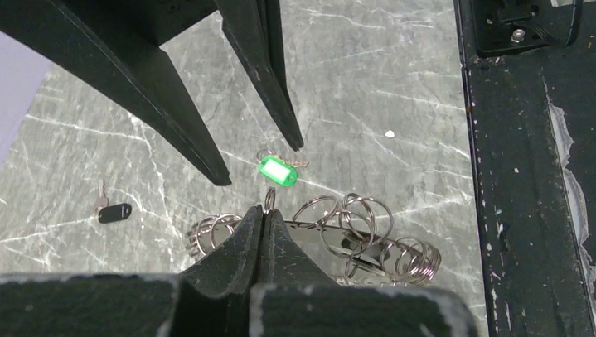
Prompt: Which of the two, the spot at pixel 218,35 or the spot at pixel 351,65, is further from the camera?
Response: spot at pixel 218,35

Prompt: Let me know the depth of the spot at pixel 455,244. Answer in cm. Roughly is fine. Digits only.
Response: 31

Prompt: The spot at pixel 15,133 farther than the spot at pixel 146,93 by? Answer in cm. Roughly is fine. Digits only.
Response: 48

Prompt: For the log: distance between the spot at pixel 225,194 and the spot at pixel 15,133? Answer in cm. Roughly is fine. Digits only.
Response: 47

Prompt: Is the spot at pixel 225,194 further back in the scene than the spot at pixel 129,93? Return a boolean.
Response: True

